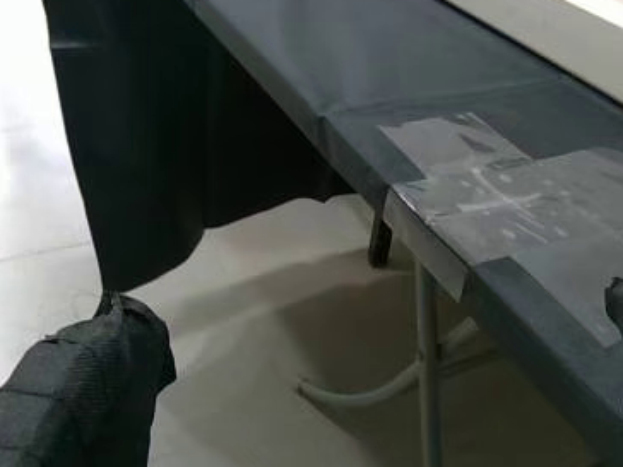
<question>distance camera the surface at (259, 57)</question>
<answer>approximately 40.0 centimetres</answer>
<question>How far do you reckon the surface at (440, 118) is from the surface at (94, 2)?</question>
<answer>approximately 57.5 centimetres</answer>
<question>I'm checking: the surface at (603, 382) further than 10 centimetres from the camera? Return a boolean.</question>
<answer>true</answer>
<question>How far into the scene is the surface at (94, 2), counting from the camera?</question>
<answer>approximately 78.8 centimetres</answer>
